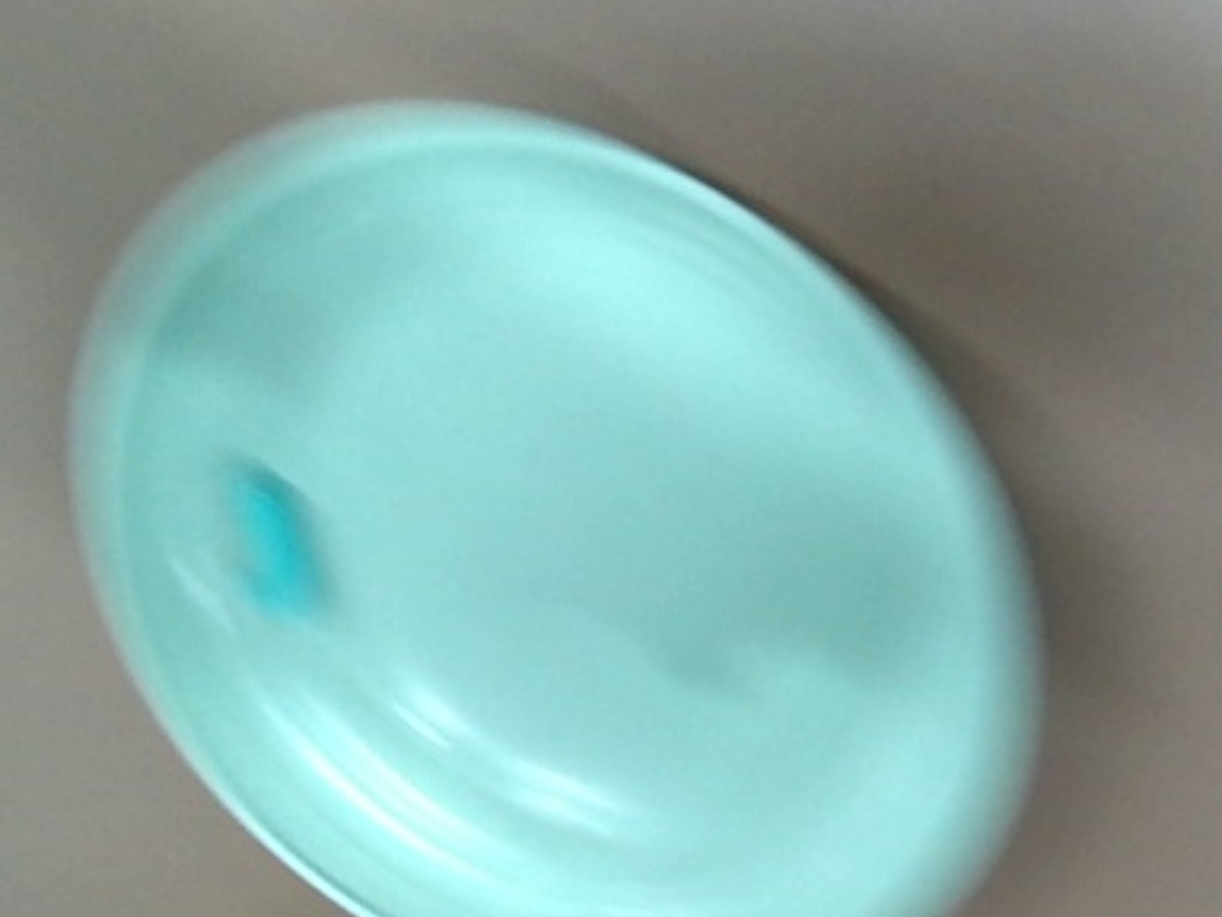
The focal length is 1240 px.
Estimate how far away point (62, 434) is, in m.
0.29
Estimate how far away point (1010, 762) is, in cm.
26.8
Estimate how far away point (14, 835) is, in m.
0.37
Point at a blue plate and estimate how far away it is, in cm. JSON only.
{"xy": [558, 565], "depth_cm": 27.0}
